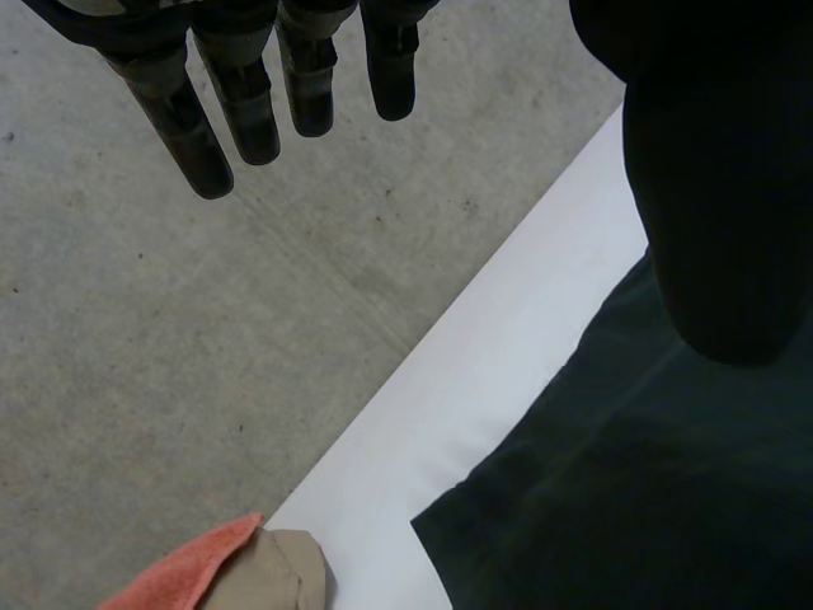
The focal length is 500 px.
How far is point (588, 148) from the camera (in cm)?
76.5
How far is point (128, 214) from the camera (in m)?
0.557
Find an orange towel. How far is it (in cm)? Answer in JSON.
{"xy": [175, 583], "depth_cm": 34.9}
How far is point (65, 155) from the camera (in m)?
0.537
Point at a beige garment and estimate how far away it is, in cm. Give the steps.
Pixel: (277, 572)
Edges: (220, 569), (325, 569)
Size in the image = 325 − 220 = 105 px
Actual size ≈ 7.8 cm
Distance = focal length × actual size ÷ size in the image = 500 × 7.8 ÷ 105 = 37.1 cm
